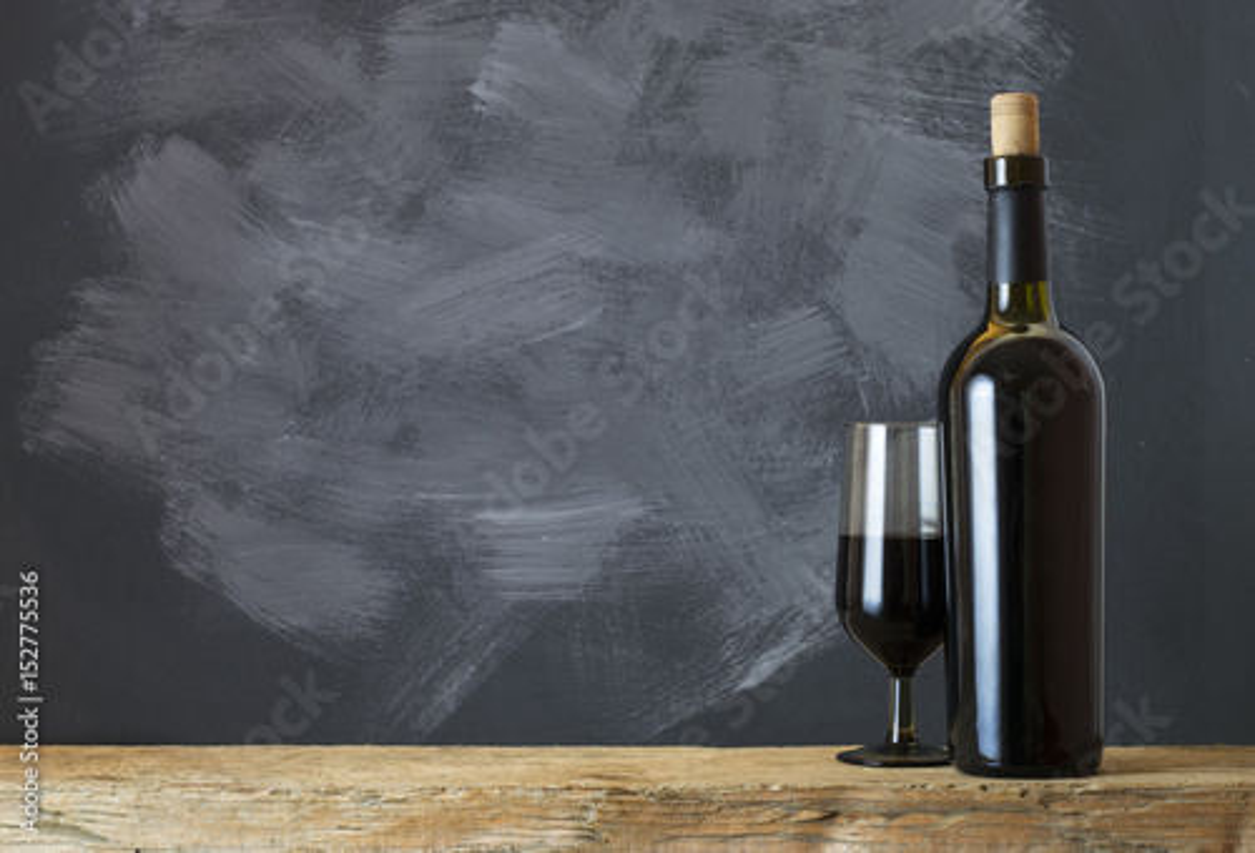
The wine glass: how wide? Roughly is fine. -> Close to 5 centimeters.
The wine bottle at column 1025, row 500: how wide? Roughly is fine. -> Close to 7 centimeters.
If I'm looking through this camera, how far away is the wine bottle at column 1025, row 500? Roughly is fine. -> Depth: 94 centimeters.
wondering how long the wine glass is
Roughly is fine. -> Probably 17 centimeters.
Work out how long the wine bottle at column 1025, row 500 is. Roughly is fine. -> It's 32 centimeters long.
What length does the glass foot have? Roughly is fine. -> Roughly 5 centimeters.
